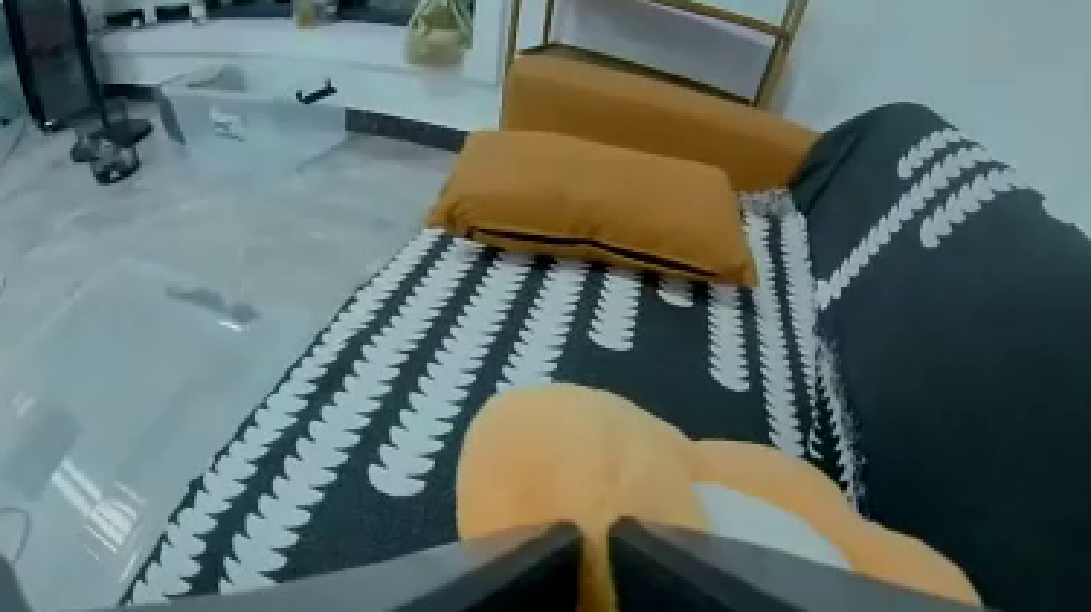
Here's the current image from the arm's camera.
Q: The pillow at 529,192 length?
A: 32.4 centimetres
Q: What's the depth to the pillow at 529,192?
A: 44.9 centimetres
